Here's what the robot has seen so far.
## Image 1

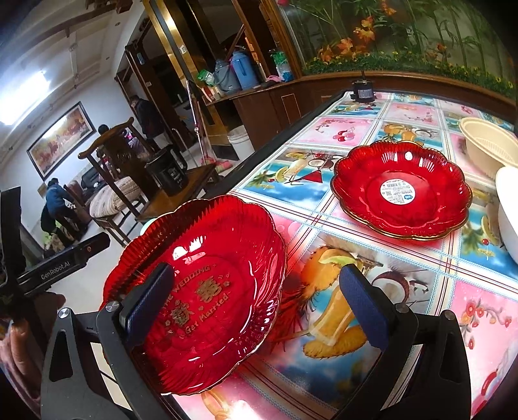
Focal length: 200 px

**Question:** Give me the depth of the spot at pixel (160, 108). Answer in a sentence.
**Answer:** The image puts the spot at pixel (160, 108) at a depth of 2874 millimetres.

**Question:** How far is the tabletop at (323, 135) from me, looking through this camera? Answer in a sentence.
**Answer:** The tabletop at (323, 135) lies at roughly 331 millimetres from the camera.

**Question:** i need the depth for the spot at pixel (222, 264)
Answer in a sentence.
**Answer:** Relative to the camera, the spot at pixel (222, 264) sits at a depth of 199 millimetres.

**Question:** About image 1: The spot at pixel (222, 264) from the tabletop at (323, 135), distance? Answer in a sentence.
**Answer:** The spot at pixel (222, 264) and the tabletop at (323, 135) sit about 281 millimetres from each other.

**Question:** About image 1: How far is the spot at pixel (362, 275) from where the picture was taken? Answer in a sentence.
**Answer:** The depth of the spot at pixel (362, 275) is 89 millimetres.

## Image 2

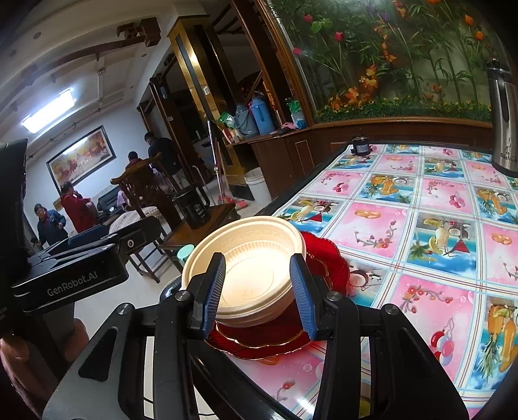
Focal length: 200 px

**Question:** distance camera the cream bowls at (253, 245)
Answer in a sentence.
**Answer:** The image puts the cream bowls at (253, 245) at a depth of 269 millimetres.

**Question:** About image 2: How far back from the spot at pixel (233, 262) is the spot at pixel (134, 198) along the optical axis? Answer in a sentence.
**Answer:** How much farther the spot at pixel (134, 198) is than the spot at pixel (233, 262) from the camera: 755 millimetres.

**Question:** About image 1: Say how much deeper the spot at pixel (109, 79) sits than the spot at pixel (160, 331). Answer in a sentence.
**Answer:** With the spot at pixel (160, 331) set to zero depth, the spot at pixel (109, 79) sits at 2756 millimetres.

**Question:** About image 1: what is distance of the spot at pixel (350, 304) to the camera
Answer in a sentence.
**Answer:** The camera depth at the spot at pixel (350, 304) is 90 millimetres.

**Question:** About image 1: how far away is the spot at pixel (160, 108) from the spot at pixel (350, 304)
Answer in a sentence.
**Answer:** The spot at pixel (160, 108) lies at a distance from the spot at pixel (350, 304) of about 3771 millimetres.

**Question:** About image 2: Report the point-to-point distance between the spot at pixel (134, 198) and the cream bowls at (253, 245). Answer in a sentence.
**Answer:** The vector from the spot at pixel (134, 198) to the cream bowls at (253, 245) has a length of 1048 millimetres.

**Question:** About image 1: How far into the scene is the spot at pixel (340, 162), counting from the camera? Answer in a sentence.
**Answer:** The spot at pixel (340, 162) sits 210 millimetres from the camera.

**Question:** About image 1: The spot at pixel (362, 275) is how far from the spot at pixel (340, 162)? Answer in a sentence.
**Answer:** From the spot at pixel (340, 162) to the spot at pixel (362, 275) it is 155 millimetres.

